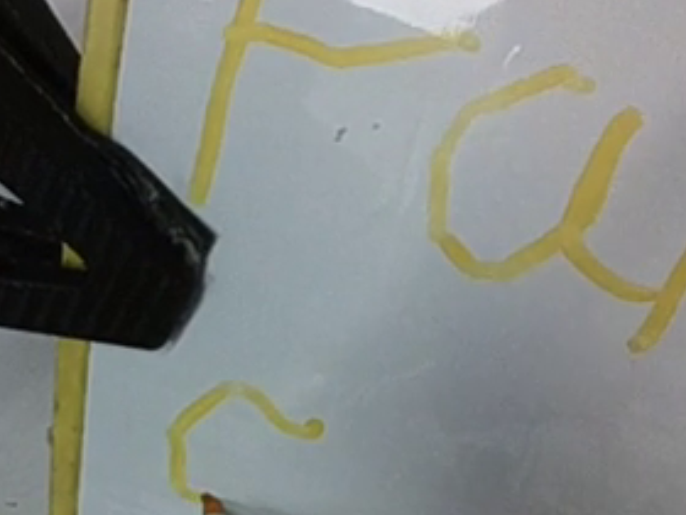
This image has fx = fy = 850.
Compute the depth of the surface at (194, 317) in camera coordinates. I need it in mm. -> The surface at (194, 317) sits about 129 millimetres away.
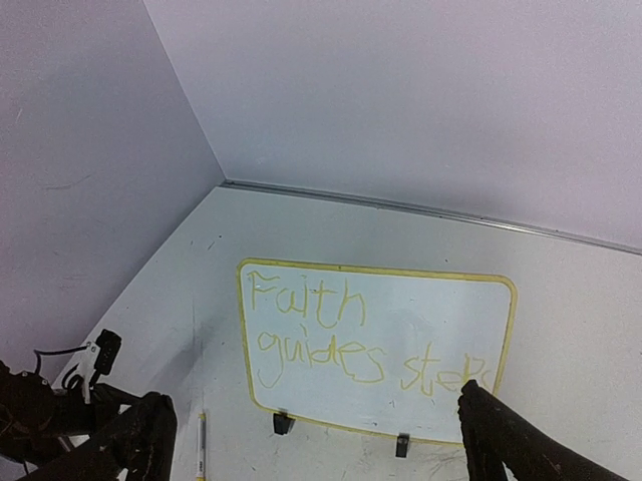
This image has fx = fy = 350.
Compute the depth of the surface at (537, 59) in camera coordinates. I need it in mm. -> The surface at (537, 59) sits about 366 millimetres away.
